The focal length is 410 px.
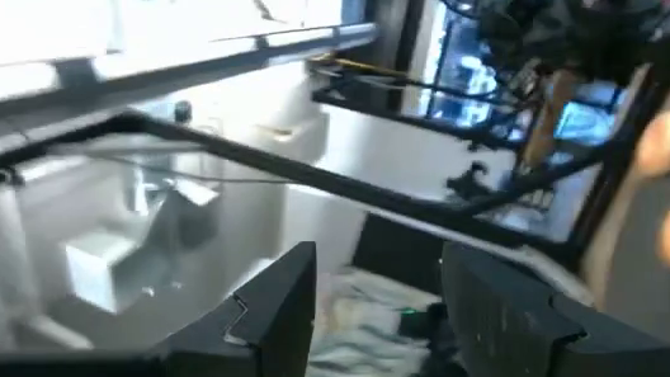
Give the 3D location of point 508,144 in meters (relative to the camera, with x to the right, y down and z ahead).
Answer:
(0.912, -0.234, 2.142)

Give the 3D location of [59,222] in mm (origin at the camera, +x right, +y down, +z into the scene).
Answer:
(-1539, 192, 2336)

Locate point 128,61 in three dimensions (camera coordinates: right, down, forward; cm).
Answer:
(-92.2, -56.8, 187.3)

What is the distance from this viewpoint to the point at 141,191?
274.4cm

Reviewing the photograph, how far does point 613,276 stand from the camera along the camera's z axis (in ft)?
1.867

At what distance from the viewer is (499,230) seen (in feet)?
2.480

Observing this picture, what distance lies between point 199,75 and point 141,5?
398 mm

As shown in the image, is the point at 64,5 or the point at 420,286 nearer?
the point at 64,5

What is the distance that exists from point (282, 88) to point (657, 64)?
3.080 metres

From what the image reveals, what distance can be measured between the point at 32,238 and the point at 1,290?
28.4 centimetres

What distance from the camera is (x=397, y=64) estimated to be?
4080 millimetres

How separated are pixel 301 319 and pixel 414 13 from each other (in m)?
4.301

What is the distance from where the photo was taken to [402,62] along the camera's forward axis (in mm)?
4054

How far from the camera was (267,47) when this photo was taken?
246.3cm

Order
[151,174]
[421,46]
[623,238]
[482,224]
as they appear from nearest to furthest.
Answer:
[623,238]
[482,224]
[151,174]
[421,46]

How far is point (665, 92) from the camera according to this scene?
578mm

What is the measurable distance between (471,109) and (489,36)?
301.1 centimetres

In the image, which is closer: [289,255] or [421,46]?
[289,255]

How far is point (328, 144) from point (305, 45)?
2.706 ft

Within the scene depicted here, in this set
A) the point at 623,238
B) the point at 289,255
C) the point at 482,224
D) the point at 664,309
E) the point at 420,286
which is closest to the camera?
the point at 289,255

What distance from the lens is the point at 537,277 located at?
2.511 feet

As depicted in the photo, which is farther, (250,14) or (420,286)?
(420,286)

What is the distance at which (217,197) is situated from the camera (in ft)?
10.833
